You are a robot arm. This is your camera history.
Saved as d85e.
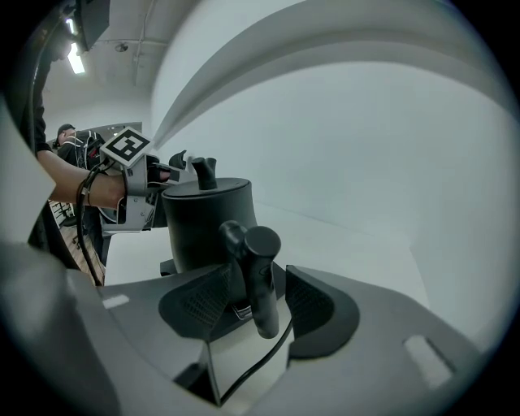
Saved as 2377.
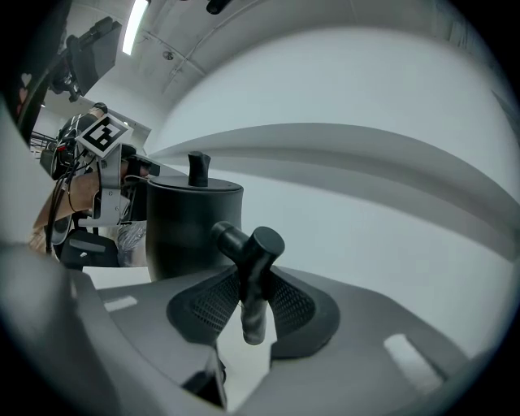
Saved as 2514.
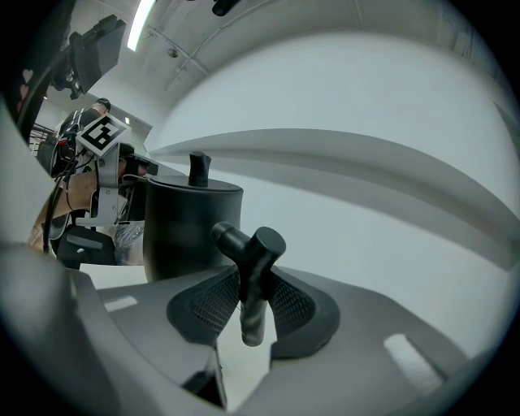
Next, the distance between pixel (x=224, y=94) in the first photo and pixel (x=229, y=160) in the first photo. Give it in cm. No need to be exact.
39
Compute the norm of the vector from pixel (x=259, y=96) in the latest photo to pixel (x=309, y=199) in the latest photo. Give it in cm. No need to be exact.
55
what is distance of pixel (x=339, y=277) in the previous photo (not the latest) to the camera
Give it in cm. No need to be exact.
34
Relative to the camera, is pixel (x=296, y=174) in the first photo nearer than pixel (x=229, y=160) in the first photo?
Yes.
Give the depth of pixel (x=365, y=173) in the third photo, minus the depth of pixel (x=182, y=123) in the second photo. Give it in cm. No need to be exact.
-64
